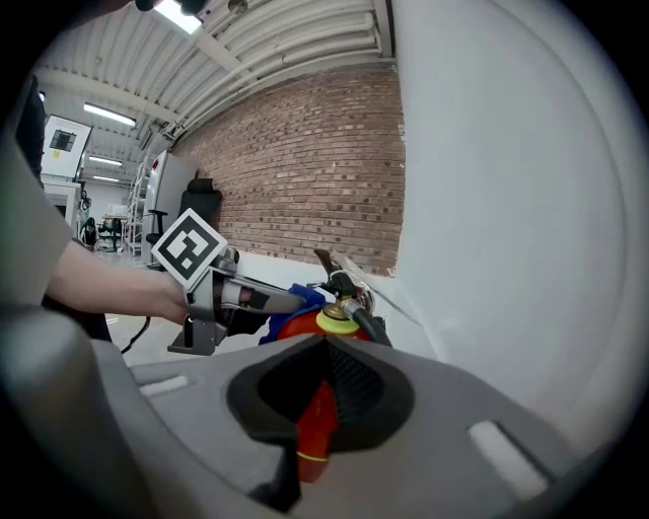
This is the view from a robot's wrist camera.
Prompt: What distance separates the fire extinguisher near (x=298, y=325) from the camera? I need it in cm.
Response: 15.9 cm from the camera.

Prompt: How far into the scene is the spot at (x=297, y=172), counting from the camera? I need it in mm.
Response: About 1172 mm.

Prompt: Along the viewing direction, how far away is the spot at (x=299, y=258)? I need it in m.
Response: I'd say 1.215 m.

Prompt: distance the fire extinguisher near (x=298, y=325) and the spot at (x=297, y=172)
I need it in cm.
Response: Close to 131.1 cm.

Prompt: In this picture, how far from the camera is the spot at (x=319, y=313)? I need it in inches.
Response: 6.3 in.

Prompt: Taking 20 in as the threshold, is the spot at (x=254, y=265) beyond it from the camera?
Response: Yes.

